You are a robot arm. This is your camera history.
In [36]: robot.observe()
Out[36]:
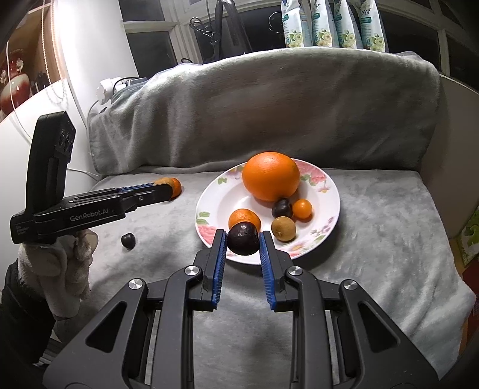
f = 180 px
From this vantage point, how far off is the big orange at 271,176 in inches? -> Maybe 8.4 inches.
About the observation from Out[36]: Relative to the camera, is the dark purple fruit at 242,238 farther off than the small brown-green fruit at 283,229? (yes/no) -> no
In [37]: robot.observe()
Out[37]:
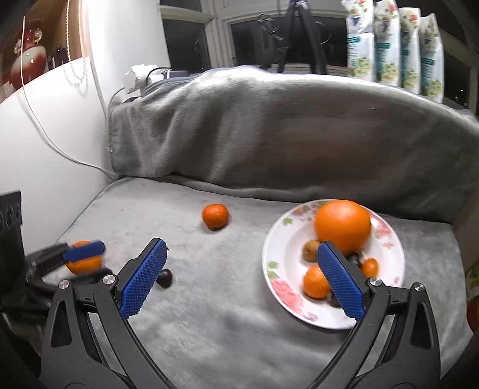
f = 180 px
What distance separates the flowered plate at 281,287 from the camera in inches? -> Estimated at 6.5 inches.
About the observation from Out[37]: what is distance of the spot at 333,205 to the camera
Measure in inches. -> The camera is 7.7 inches from the spot at 333,205.
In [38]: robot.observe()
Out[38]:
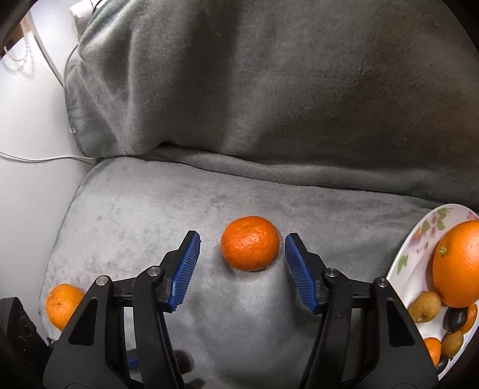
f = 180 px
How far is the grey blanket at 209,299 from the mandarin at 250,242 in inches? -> Straight line: 2.4 inches.
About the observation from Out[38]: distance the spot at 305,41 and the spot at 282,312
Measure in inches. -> 6.5 inches or so.
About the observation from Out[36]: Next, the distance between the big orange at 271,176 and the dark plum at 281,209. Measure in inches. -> Around 1.6 inches, point to point.
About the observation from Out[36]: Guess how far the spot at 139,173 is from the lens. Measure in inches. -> I'd say 17.0 inches.
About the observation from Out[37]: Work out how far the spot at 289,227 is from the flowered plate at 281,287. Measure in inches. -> Straight line: 3.3 inches.
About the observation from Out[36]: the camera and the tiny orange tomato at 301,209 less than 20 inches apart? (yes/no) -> yes
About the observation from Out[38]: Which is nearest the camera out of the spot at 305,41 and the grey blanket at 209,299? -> The spot at 305,41 is closest.
